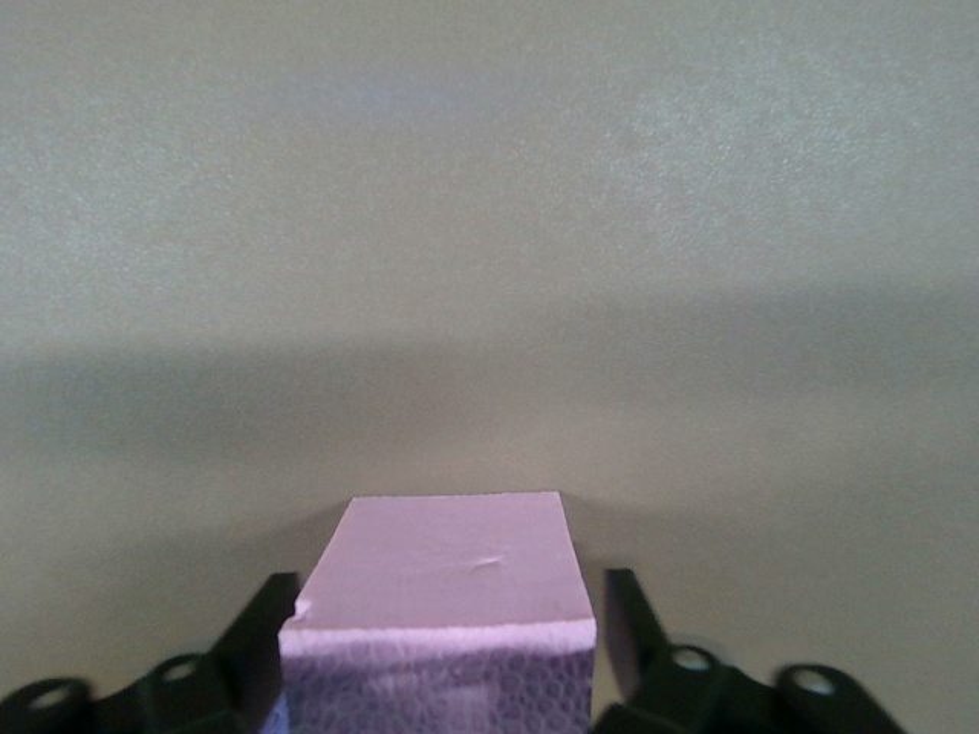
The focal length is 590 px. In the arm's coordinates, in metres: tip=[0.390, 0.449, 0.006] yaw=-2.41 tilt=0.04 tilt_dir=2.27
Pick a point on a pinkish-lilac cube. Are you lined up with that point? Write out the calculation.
Pinkish-lilac cube: at (435, 575)
Going straight down, the gripper lands at: (453, 584)
Gap right in the picture ≈ -0.001 m
Gap up in the picture ≈ 0.021 m
Picture right, in the arm's axes = (cos(yaw), sin(yaw)) = (cos(-2.41), sin(-2.41)) = (-0.744, -0.668)
Picture up, in the arm's axes = (-sin(yaw), cos(yaw)) = (0.668, -0.744)
Move = gap right × picture right + gap up × picture up = -0.001 × (-0.744, -0.668) + 0.021 × (0.668, -0.744) = (0.015, -0.015) m
Target = tip + move = (0.390, 0.449) + (0.015, -0.015) = (0.405, 0.434) m
Distance to move = √(0.015² + (-0.015)²) = 0.021 m
Lined up (within 0.02 m)? 0.021 ≥ 0.02, so no
